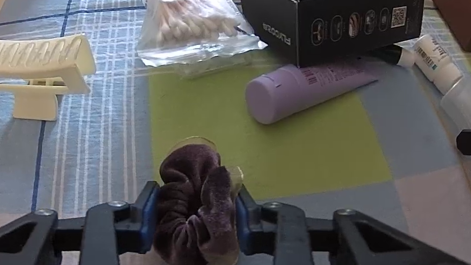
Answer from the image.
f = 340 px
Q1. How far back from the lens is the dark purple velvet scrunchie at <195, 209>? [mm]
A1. Its depth is about 139 mm.

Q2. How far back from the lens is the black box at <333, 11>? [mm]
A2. Its depth is about 190 mm.

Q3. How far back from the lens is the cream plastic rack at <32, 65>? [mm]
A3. Its depth is about 184 mm.

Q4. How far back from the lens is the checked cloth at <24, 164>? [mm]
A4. Its depth is about 192 mm.

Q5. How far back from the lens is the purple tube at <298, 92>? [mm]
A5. Its depth is about 196 mm.

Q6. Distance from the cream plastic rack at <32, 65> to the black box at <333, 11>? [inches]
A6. It comes to 7.4 in.

